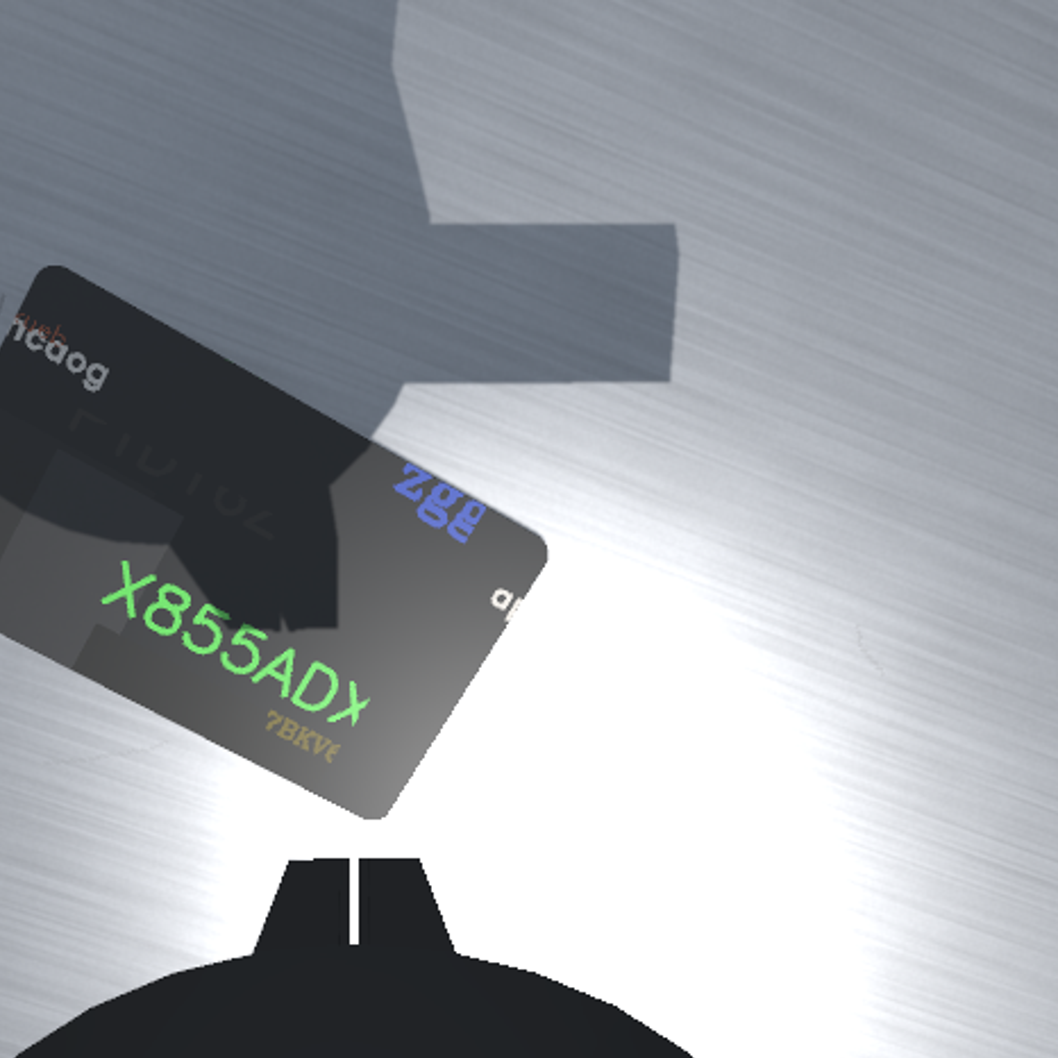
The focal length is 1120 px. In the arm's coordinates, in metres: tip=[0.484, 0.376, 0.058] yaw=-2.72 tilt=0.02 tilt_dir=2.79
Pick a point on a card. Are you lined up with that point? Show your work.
Card: at (214, 548)
Where the gripper would land: (351, 754)
Error right in the image ≈ -0.021 m
Error up in the image ≈ 0.034 m
Image right, in the arm's axes = (cos(yaw), sin(yaw)) = (cos(-2.72), sin(-2.72)) = (-0.912, -0.409)
Image up, in the arm's axes = (-sin(yaw), cos(yaw)) = (0.409, -0.912)
Move = error right × image right + error up × image up = -0.021 × (-0.912, -0.409) + 0.034 × (0.409, -0.912) = (0.033, -0.022) m
Goal = tip + move = (0.484, 0.376) + (0.033, -0.022) = (0.517, 0.354) m
Length of the move = √(0.033² + (-0.022)²) = 0.040 m
Lined up (within 0.02 m)? 0.040 ≥ 0.02, so no
